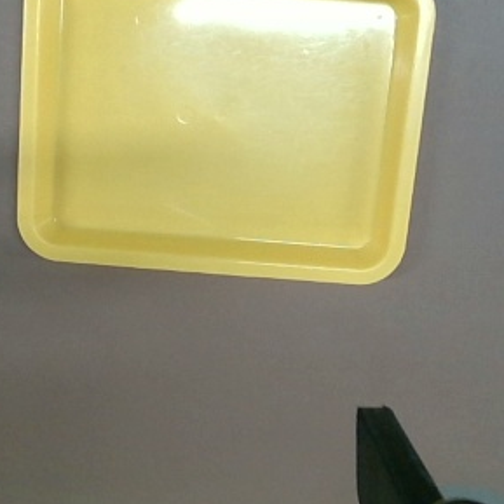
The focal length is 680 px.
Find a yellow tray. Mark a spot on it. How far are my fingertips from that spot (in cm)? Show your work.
Where the fingertips would meet: at (158, 421), depth ~ 16.4 cm
Yellow tray: at (225, 140), depth ~ 59.1 cm
Ahead = object depth - fingertip depth = 59.1 - 16.4 = 42.7 cm
Right of the fingertips ~ 3.1 cm
Down from the fingertips ~ -9.0 cm
Distance = sqrt(ahead**2 + right**2 + down**2) = sqrt(42.7**2 + 3.1**2 + (-9.0)**2) = 43.7 cm
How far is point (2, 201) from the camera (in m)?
0.60
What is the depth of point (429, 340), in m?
0.62
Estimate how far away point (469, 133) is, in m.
0.58
